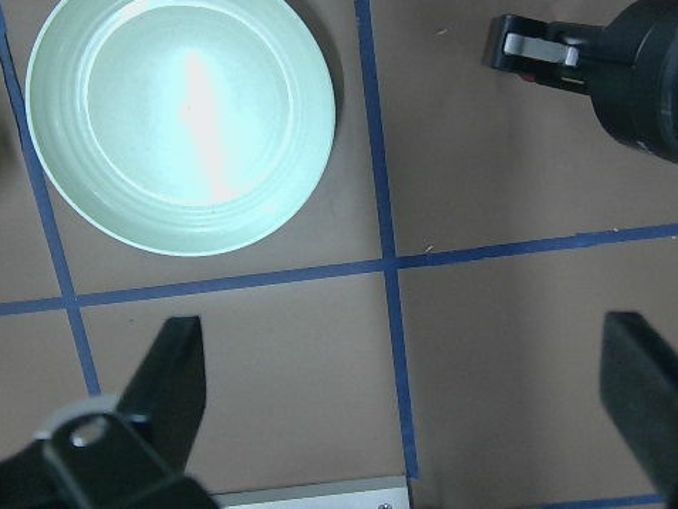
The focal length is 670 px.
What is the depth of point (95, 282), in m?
0.489
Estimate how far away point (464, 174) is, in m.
0.470
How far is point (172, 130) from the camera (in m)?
0.450
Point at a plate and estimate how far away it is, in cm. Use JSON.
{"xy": [182, 111], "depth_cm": 44.7}
